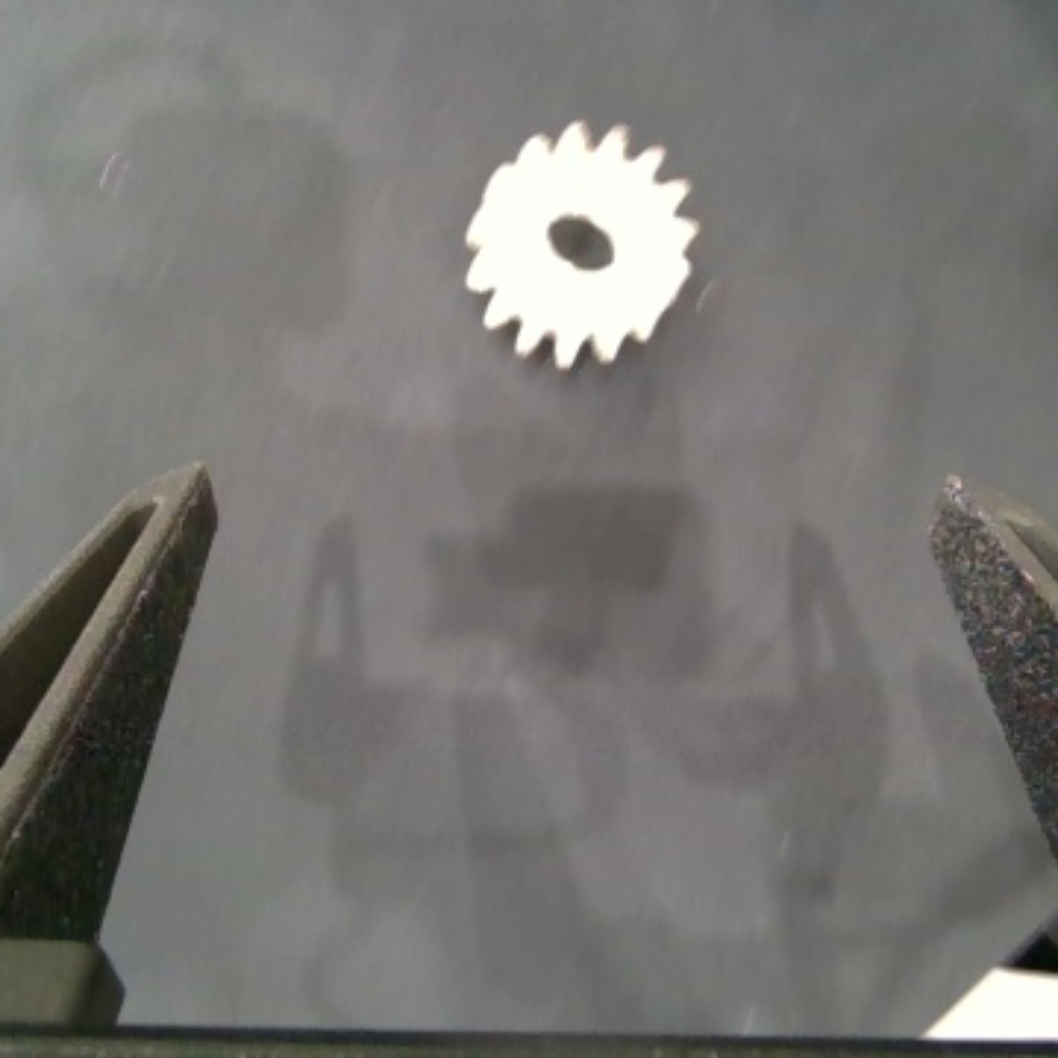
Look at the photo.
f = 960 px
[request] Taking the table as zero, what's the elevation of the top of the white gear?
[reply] Measured up from the table, the highest point of the white gear is at 24 mm.
